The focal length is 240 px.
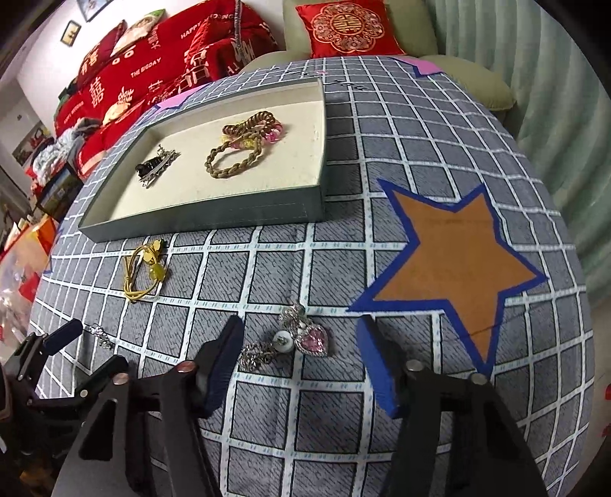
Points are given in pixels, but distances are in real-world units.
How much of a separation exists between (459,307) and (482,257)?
1.75 inches

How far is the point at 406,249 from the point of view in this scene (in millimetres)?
141

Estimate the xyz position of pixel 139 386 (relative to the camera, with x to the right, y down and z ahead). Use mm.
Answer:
(-59, 46, 63)

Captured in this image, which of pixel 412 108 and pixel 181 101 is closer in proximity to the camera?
pixel 412 108

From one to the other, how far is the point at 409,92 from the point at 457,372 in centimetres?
35.3

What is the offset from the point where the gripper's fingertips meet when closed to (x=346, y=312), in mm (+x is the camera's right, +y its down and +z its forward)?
(26, -7, 1)

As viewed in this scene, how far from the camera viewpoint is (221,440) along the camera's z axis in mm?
105

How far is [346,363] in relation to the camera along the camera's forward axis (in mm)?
117

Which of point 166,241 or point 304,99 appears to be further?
point 304,99

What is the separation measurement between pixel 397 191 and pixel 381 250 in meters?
0.054

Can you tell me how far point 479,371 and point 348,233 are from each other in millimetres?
125

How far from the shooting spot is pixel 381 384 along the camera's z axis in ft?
0.239

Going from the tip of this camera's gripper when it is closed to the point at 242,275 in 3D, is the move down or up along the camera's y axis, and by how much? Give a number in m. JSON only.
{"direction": "up", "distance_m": 0.027}

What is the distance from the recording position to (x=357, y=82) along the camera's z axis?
0.280m

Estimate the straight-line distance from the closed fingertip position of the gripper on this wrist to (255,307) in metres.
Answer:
0.032

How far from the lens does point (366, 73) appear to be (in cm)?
30.1

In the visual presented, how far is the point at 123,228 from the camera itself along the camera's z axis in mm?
180

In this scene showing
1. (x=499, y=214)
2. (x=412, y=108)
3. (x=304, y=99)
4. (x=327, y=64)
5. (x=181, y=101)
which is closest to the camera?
(x=499, y=214)

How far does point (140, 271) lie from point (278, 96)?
0.264 m

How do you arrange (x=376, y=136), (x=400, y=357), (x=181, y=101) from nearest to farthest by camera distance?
(x=400, y=357), (x=376, y=136), (x=181, y=101)

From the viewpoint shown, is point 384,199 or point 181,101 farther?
point 181,101

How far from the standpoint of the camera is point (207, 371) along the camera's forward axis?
72mm

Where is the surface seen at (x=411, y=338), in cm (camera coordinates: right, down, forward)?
(6.3, 4.3, 11.6)

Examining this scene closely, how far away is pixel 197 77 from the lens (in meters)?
0.685

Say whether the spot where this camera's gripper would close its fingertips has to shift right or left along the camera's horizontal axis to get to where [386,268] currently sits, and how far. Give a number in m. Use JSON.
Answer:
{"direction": "right", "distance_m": 0.053}

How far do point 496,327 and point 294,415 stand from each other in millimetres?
133

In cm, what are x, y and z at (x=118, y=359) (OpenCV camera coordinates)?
(-13.5, 7.4, 12.6)
